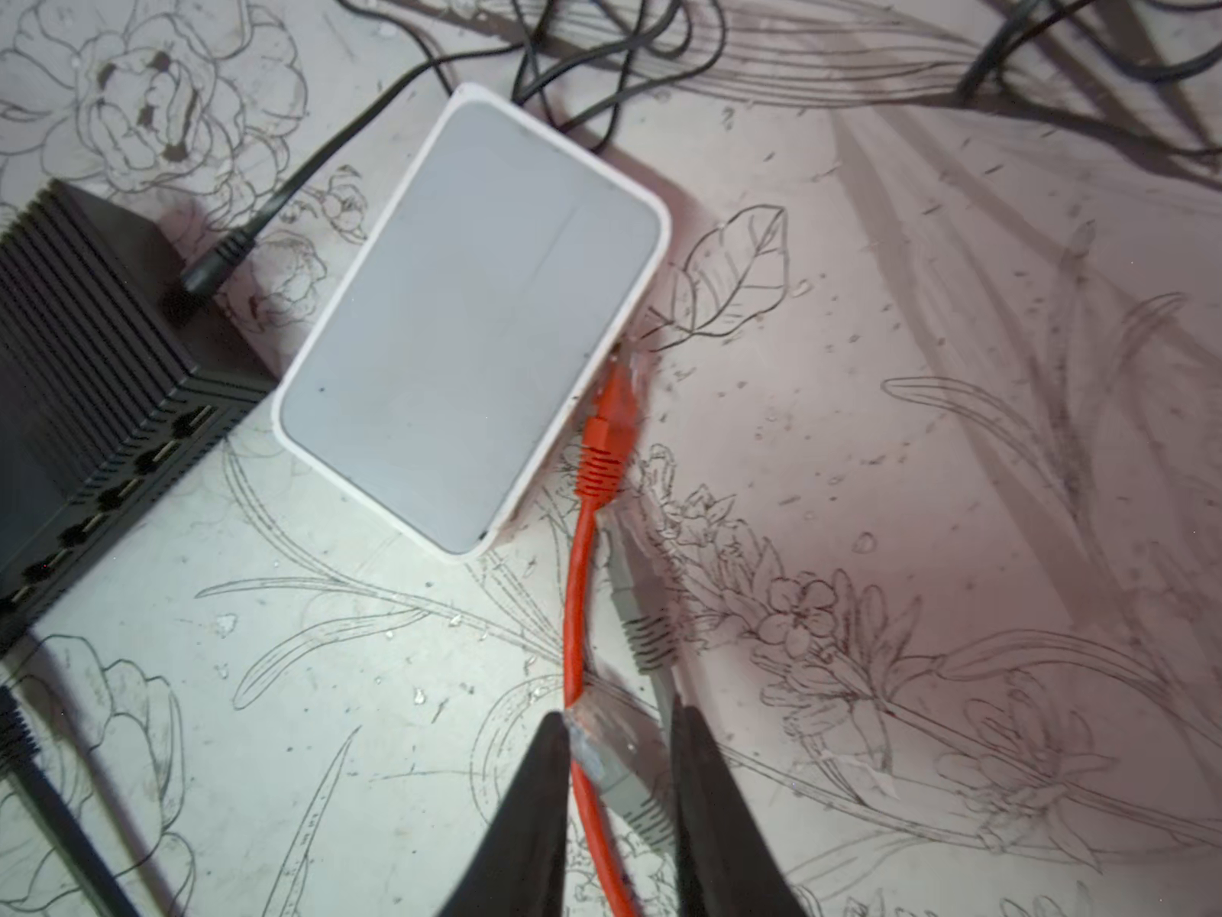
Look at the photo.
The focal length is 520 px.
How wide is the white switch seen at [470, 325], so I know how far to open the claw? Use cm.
7.0 centimeters
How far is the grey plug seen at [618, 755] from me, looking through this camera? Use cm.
14.1 centimeters
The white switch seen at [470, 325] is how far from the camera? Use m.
0.134 meters
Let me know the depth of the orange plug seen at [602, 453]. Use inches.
5.6 inches
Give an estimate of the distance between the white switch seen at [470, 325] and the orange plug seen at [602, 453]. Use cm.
4.7 centimeters
